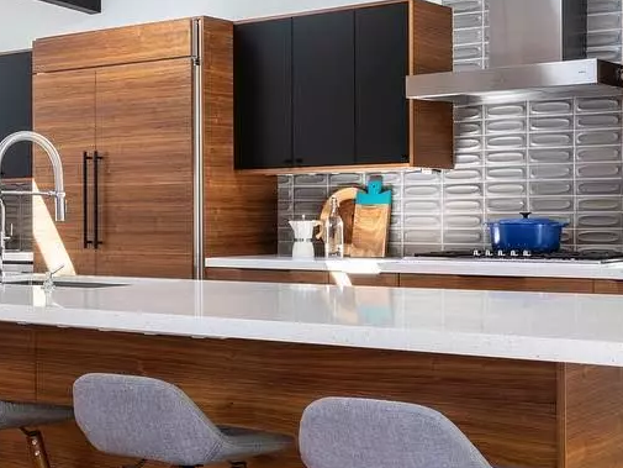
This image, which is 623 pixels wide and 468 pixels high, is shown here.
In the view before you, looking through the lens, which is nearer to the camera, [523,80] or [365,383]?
[365,383]

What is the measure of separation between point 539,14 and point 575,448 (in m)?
3.07

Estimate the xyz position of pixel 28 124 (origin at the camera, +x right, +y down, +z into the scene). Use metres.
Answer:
(-1.64, -0.64, 6.58)

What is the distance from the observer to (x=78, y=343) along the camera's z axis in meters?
3.02

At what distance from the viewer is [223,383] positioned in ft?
8.91

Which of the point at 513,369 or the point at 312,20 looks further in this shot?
the point at 312,20

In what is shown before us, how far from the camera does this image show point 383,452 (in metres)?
1.95

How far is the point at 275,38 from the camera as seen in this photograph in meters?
5.63

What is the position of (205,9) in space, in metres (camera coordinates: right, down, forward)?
(-0.59, -1.25, 6.34)

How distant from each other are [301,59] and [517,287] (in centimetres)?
167

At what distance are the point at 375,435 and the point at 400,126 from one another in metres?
3.44

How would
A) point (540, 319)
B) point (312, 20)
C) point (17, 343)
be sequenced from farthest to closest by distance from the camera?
point (312, 20) > point (17, 343) > point (540, 319)

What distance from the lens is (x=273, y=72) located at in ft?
18.5

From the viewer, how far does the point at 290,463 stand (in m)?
2.63

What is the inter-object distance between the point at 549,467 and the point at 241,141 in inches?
148

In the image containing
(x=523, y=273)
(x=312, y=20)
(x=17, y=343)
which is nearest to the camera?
(x=17, y=343)

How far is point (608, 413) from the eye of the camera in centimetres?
237

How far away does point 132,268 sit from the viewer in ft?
19.0

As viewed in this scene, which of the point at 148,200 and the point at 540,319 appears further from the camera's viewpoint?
the point at 148,200

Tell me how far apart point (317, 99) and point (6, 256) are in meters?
2.14

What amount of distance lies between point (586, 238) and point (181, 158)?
76.8 inches

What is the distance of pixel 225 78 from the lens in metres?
5.73

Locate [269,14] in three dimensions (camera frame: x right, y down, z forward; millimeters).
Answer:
(-226, -1181, 6145)
